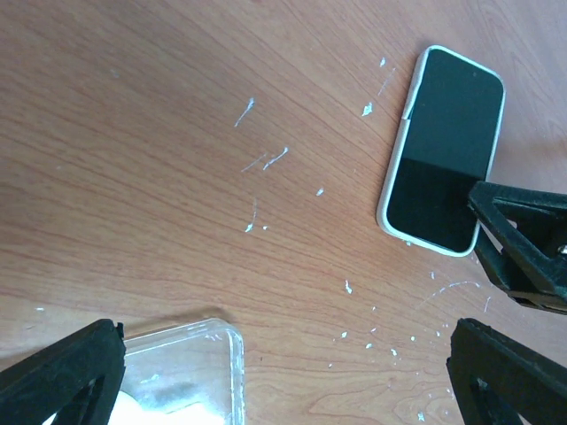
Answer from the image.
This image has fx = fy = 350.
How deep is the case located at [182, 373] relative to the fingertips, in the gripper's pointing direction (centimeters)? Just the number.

4.4

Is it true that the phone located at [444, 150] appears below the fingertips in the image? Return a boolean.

false

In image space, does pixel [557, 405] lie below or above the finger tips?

below

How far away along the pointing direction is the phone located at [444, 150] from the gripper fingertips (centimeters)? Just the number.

18.6

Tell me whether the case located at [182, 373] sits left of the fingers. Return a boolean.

true

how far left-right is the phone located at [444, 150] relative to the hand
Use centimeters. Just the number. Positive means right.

12.0

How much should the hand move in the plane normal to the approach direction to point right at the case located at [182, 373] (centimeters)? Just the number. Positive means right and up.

(-4.8, -6.5)

